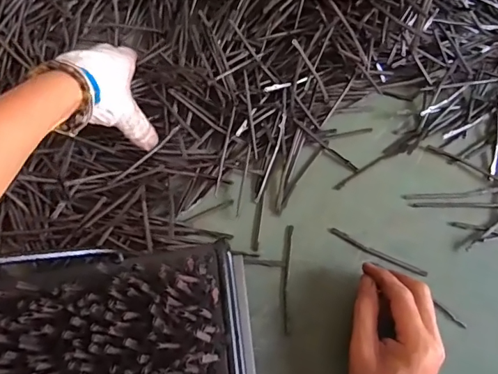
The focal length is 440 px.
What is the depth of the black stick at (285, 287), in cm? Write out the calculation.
Edges: (288, 225), (284, 334)
Actual size ≈ 10.3 cm
Size in the image = √((288 − 284)² + (334 − 225)²) = 109 px
Distance = focal length × actual size ÷ size in the image = 440 × 10.3 ÷ 109 = 41.6 cm
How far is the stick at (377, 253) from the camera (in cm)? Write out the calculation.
Edges: (327, 230), (426, 276)
Actual size ≈ 10.5 cm
Size in the image = √((426 − 327)² + (276 − 230)²) = 109 px
Distance = focal length × actual size ÷ size in the image = 440 × 10.5 ÷ 109 = 42.4 cm
